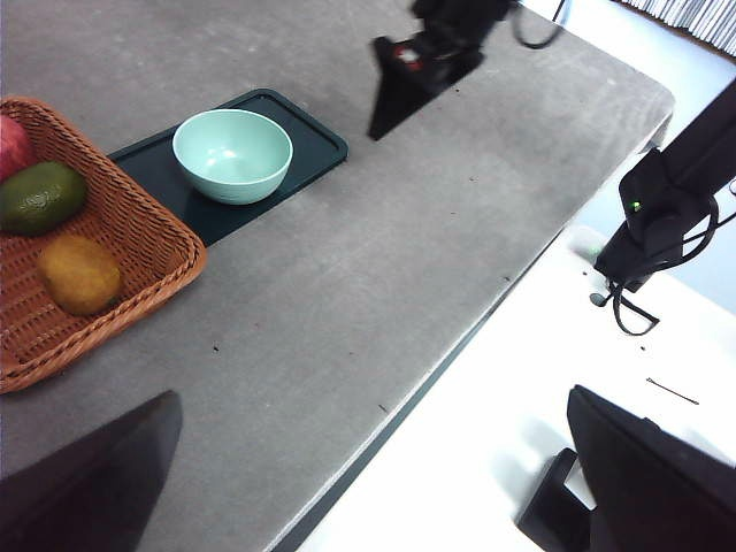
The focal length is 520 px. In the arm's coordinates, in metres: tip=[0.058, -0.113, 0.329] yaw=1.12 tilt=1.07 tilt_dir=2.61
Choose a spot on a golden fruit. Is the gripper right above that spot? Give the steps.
Golden fruit: at (79, 273)
Going straight down, the gripper lands: below the image
Error right in the image ≈ -0.208 m
Error up in the image ≈ 0.219 m
Image right, in the arm's axes = (cos(yaw), sin(yaw)) = (cos(1.12), sin(1.12)) = (0.436, 0.900)
Image up, in the arm's axes = (-sin(yaw), cos(yaw)) = (-0.900, 0.436)
Move = error right · image right + error up · image up = -0.208 · (0.436, 0.900) + 0.219 · (-0.900, 0.436) = (-0.288, -0.092) m
Goal = tip + move = (0.058, -0.113) + (-0.288, -0.092) = (-0.230, -0.205) m
Length of the move = √((-0.288)² + (-0.092)²) = 0.302 m
Lined up (within 0.02 m)? 0.302 ≥ 0.02, so no
